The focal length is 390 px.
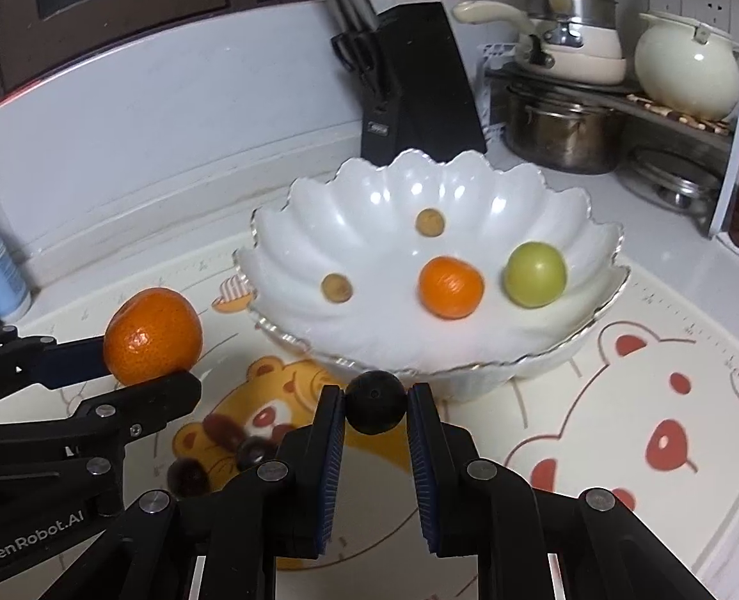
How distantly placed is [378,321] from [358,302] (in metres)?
0.026

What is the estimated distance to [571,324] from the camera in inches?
9.41

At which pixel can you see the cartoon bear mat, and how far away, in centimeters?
(688,427), 19.0 centimeters

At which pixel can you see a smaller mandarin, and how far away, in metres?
(450, 287), 0.262 metres

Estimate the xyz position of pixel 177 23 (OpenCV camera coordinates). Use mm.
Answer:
(-258, -366, 384)

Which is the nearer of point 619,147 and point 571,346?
point 571,346

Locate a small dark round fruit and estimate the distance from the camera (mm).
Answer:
(377, 401), 117 mm

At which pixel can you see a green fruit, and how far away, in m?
[534,273], 0.261 m

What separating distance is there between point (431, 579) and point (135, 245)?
1.603 ft

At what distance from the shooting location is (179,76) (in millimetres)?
380

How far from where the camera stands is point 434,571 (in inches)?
6.32

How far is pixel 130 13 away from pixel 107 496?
557 millimetres

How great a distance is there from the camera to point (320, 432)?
0.305 feet

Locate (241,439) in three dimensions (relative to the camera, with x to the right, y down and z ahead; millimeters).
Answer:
(-77, 84, 218)

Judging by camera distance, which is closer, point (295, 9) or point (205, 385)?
point (205, 385)

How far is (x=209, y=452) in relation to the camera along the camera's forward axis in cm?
22.4

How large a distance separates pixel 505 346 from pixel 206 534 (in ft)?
0.758

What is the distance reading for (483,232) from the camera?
14.20 inches

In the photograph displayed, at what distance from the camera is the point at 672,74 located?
31.2 centimetres

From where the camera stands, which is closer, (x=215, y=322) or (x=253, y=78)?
(x=215, y=322)

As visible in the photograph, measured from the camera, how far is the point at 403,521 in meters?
0.184
